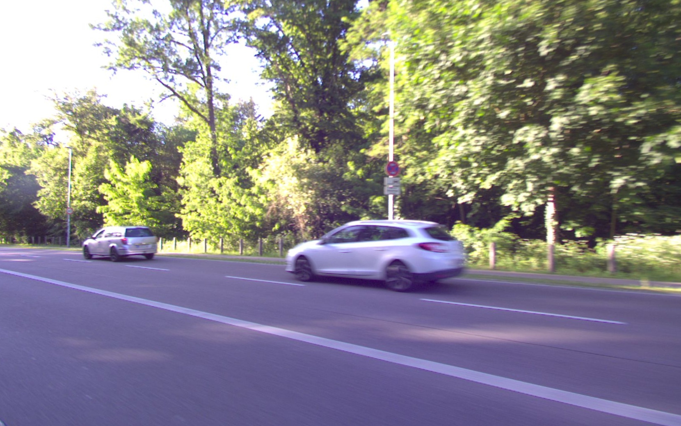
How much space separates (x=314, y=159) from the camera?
25.9 meters

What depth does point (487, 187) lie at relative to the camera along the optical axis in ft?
63.0

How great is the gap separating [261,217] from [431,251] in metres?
19.1

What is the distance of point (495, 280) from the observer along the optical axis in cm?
755

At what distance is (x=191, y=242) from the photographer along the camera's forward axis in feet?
101

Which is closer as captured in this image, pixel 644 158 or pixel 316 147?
pixel 644 158

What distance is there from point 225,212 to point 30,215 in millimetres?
29735

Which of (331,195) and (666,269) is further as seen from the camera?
(331,195)

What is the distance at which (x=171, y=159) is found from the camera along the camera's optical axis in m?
39.0

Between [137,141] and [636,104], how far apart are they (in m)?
38.3

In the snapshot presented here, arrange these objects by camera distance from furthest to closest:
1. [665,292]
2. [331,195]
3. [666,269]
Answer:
[331,195] → [666,269] → [665,292]

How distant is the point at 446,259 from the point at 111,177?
1161 inches

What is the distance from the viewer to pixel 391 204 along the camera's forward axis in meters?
20.0

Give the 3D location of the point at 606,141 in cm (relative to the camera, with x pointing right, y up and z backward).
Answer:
(759, 198, -1221)

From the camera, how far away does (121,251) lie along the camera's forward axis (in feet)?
51.8

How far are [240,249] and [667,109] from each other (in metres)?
18.2

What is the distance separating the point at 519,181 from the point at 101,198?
33222 millimetres

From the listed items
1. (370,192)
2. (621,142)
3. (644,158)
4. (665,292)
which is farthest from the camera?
(370,192)

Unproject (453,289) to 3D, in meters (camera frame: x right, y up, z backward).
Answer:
(2.12, -1.41, -7.86)

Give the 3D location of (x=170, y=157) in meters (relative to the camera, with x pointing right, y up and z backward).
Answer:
(-16.51, 5.25, -39.01)

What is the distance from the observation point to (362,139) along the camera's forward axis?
25.3 metres

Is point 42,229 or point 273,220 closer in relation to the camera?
point 273,220

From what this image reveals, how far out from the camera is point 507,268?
8007 mm
